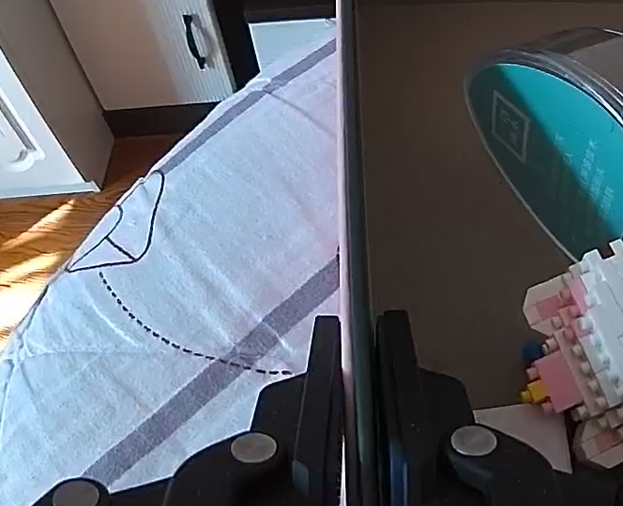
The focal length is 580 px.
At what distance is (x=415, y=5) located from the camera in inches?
8.10

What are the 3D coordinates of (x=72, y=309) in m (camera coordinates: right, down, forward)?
(-0.072, 0.019, 0.165)

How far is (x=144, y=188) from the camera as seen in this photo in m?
0.187

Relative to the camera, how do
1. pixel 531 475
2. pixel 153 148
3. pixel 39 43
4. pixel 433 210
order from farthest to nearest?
1. pixel 153 148
2. pixel 39 43
3. pixel 433 210
4. pixel 531 475

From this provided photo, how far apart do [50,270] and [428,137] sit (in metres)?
1.041

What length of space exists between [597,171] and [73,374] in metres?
0.146

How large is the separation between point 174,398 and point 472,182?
0.102 m

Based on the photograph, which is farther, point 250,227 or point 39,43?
point 39,43

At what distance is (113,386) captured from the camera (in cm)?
14.9

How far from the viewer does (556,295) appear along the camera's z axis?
0.115 meters

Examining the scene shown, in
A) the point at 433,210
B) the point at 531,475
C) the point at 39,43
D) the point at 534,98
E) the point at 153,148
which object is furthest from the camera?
the point at 153,148

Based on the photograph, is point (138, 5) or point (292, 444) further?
point (138, 5)

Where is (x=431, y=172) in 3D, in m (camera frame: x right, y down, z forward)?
(0.034, -0.023, 0.162)

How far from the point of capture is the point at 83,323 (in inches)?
6.36

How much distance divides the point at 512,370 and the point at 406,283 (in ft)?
0.113

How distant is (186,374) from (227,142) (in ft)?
0.262

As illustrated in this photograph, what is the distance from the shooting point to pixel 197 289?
0.532 feet

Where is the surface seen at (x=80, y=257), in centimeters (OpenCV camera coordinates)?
(-7.5, 0.3, 17.8)

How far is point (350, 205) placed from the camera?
107mm

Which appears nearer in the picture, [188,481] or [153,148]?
[188,481]

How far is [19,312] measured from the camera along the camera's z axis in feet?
3.322

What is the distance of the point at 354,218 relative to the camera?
0.106 m

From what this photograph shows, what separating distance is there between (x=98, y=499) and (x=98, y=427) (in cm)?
7.9
